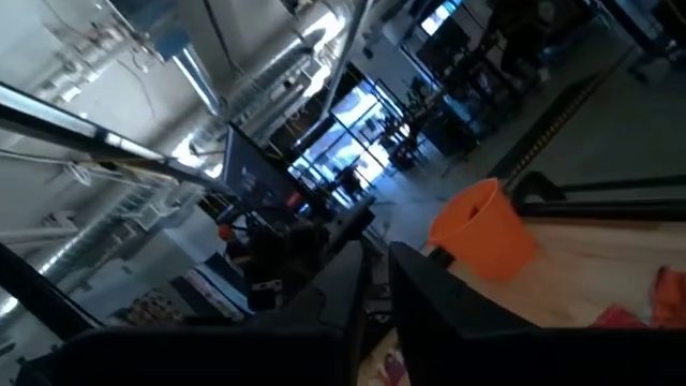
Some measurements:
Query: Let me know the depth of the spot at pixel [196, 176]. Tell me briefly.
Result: Somewhere near 11.2 ft.
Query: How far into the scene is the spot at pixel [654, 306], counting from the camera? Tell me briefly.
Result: About 1.1 ft from the camera.
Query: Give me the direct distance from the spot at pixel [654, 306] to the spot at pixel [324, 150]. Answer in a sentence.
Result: It comes to 15.8 ft.
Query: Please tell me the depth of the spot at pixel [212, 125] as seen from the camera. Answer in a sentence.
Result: That's 14.3 ft.
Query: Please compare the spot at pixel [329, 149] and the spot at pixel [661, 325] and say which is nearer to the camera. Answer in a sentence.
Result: The spot at pixel [661, 325] is nearer the lens.
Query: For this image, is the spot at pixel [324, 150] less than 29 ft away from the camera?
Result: Yes
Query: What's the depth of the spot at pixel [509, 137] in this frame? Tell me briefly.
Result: 12.8 ft or so.
